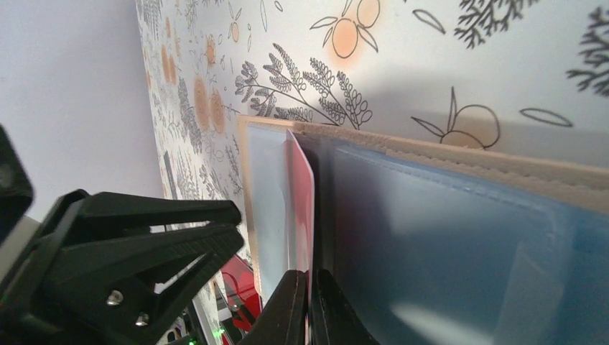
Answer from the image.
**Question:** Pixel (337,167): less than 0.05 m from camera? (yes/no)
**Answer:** no

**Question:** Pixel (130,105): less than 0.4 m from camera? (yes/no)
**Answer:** no

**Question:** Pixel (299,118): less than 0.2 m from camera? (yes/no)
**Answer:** yes

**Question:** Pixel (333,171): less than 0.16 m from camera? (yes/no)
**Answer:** yes

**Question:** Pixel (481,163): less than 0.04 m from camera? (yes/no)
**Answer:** no

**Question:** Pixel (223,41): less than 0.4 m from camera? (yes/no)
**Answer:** yes

